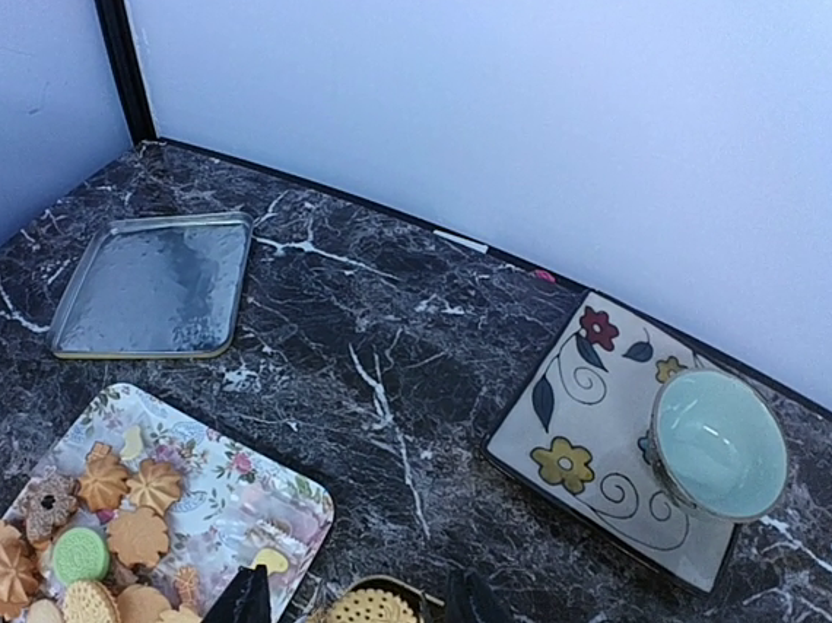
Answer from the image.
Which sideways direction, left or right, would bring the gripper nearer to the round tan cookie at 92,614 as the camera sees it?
Left
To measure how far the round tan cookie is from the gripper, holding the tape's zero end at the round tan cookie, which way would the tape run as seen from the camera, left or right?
Right
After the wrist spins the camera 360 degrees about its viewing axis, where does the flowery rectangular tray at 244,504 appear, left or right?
Left
